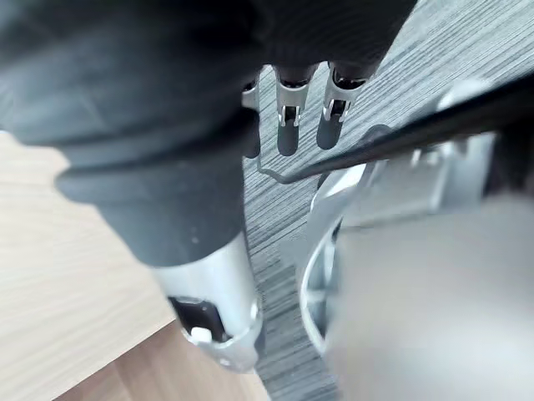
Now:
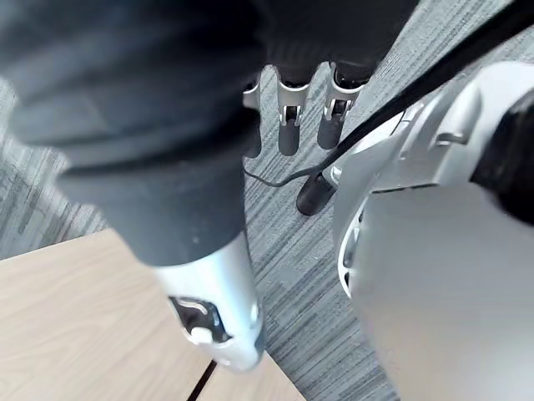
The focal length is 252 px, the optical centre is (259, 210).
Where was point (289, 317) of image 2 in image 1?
[277, 296]
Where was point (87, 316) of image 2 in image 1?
[85, 216]
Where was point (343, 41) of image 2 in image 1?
on the gripper
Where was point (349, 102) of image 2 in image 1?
on the gripper
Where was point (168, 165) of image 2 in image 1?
on the gripper
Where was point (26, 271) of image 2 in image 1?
[43, 155]
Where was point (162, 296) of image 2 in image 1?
hidden
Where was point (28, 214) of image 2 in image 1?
hidden
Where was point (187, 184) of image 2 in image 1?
on the gripper
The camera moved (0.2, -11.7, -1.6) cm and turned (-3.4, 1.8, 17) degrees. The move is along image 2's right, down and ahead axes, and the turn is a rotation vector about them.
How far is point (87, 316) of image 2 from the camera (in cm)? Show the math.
In image 1: (85, 216)
Lens distortion: small
Corrected for the turn = (85, 216) rotated by (3.4, -1.8, -17) degrees = (82, 254)
Parallax in y = 254 − 316 = -62 px
Pixels from centre = 254 − 210 = 44 px
Depth = (focal length × move down − pixels from centre × move ahead) ÷ parallax = (252 × (-11.7) − 44 × (-1.6)) ÷ (-62) = (-2948.4 − (-70.4)) ÷ (-62) = -2878 ÷ (-62) = 46.4 cm
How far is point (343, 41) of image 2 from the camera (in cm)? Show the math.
In image 1: it moves with the camera, so can't triangulate
Depth by eye ≈ 6.6 cm
